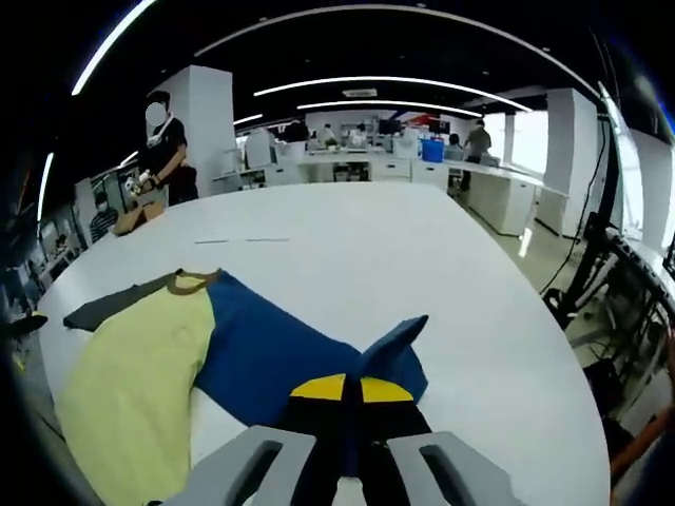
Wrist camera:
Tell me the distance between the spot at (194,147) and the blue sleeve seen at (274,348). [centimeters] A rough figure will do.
Around 304 centimeters

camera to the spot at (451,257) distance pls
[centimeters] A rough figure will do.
Around 38 centimeters

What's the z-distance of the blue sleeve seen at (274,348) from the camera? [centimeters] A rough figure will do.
Around 22 centimeters

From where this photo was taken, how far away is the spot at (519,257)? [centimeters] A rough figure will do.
Around 183 centimeters

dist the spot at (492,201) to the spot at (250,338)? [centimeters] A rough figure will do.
Around 308 centimeters

